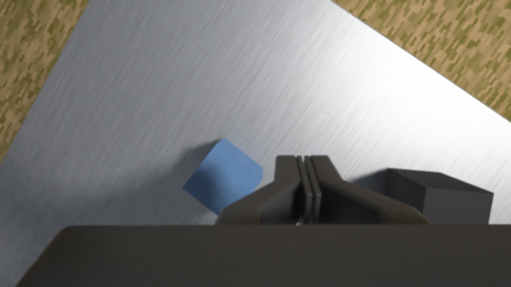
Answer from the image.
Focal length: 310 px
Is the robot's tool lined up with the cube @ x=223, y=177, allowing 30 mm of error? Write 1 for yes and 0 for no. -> 0
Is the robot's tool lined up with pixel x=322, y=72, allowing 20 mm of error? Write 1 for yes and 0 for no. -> 0
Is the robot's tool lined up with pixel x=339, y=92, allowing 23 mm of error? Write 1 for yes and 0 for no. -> 0
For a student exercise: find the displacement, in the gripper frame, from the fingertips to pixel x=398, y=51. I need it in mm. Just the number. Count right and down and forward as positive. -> 93, -32, 133
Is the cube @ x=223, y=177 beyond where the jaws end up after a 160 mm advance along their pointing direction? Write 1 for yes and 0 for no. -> 0
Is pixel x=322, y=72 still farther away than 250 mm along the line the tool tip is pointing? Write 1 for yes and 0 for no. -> 0
